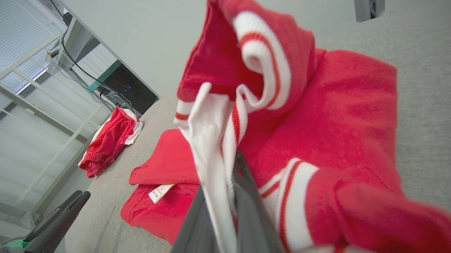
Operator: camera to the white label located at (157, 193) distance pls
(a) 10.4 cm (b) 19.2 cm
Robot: b
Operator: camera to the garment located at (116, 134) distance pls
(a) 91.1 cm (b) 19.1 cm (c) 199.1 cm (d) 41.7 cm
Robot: d
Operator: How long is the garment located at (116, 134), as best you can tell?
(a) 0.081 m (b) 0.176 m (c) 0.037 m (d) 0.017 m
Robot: b
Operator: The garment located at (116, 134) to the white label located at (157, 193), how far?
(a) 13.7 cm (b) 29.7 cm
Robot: b
